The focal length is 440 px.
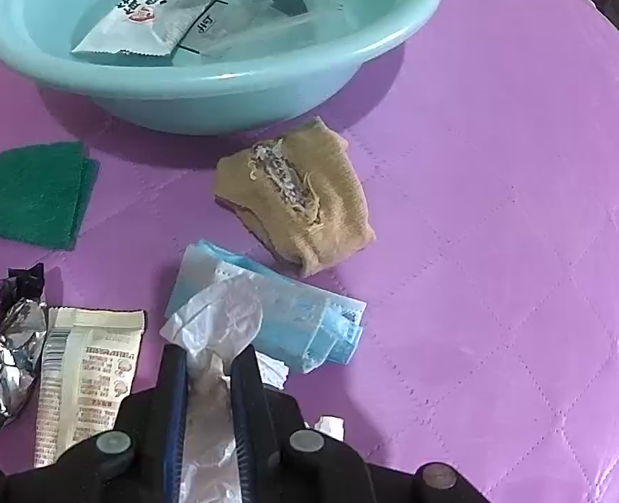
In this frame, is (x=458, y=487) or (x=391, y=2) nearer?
(x=458, y=487)

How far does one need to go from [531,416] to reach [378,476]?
0.556 feet

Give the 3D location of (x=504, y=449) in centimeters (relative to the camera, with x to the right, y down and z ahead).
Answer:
(10.8, 10.1, 19.5)

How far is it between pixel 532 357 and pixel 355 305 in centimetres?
10.8

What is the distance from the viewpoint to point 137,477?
0.069 meters

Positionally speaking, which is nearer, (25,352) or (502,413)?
(25,352)

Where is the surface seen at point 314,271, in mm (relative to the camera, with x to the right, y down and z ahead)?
(3, 9, 204)

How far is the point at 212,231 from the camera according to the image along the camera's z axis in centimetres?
22.6

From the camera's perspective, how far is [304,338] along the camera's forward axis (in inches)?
6.91

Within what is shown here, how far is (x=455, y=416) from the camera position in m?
0.201

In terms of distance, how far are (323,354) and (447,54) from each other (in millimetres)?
232

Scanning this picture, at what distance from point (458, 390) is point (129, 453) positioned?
17.7 cm

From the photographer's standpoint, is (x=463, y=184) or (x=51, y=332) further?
(x=463, y=184)

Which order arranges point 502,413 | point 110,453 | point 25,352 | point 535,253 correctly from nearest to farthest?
1. point 110,453
2. point 25,352
3. point 502,413
4. point 535,253

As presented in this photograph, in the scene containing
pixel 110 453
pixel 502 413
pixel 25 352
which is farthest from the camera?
pixel 502 413

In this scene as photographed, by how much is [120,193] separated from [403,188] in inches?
6.32

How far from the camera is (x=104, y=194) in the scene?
22.6 cm

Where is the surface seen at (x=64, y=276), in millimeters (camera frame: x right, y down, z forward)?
(-131, 14, 208)

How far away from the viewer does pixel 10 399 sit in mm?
169

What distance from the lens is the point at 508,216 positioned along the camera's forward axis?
0.240m

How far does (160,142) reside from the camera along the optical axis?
0.791 feet

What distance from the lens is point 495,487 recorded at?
0.619ft

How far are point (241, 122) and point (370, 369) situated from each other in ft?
0.455
